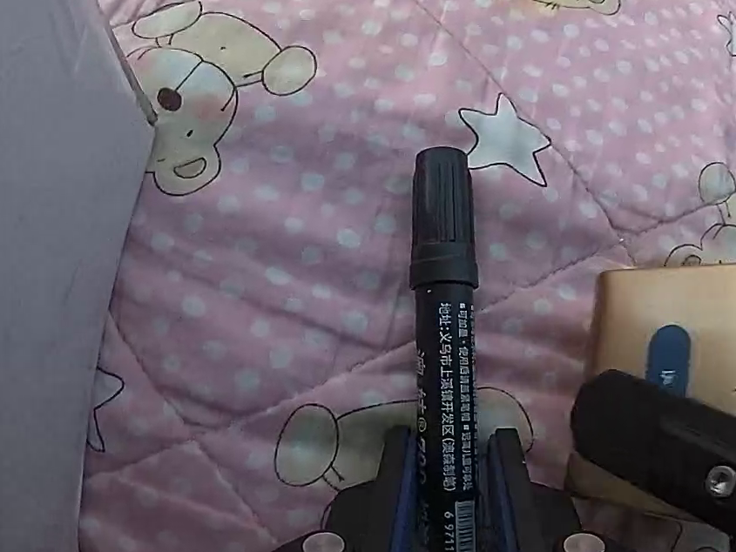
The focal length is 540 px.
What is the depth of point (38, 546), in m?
0.073
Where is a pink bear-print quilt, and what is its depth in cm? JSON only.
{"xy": [624, 20], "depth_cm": 16.1}
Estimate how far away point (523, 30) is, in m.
0.149
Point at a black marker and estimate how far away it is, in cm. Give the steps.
Location: (446, 377)
Opposite edges: (418, 423), (477, 422)
Apparent size = √((477 − 418)² + (423 − 422)²) = 59 px
Real size ≈ 1.3 cm
Depth = focal length × real size ÷ apparent size = 540 × 1.3 ÷ 59 = 11.9 cm
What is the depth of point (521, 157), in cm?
14.0
